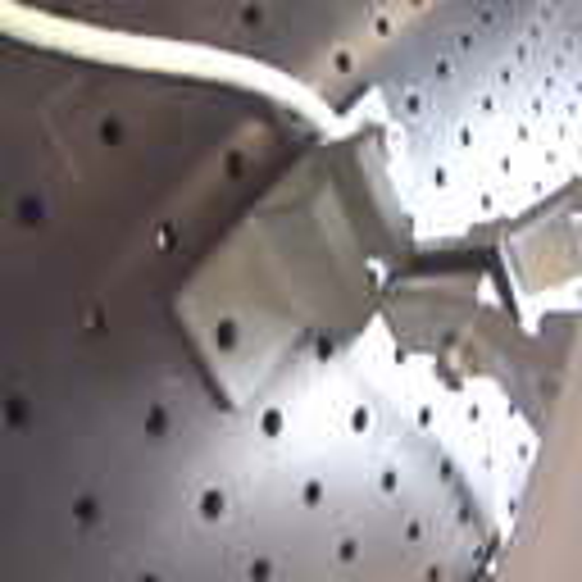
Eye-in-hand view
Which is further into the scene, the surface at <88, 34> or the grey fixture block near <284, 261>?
The grey fixture block near <284, 261>.
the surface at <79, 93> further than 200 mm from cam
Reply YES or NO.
NO.
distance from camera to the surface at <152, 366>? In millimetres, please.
113 mm.
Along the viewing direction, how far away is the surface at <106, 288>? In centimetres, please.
10.6 cm.
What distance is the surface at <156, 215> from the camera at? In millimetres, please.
113 mm.
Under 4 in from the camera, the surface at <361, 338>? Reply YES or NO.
NO.
